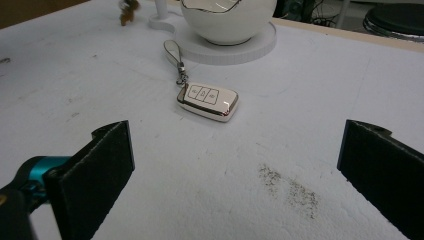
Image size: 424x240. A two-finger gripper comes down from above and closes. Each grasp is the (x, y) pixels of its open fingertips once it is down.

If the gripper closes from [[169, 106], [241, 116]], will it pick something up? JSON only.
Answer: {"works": true}

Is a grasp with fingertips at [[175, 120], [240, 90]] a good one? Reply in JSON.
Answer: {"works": true}

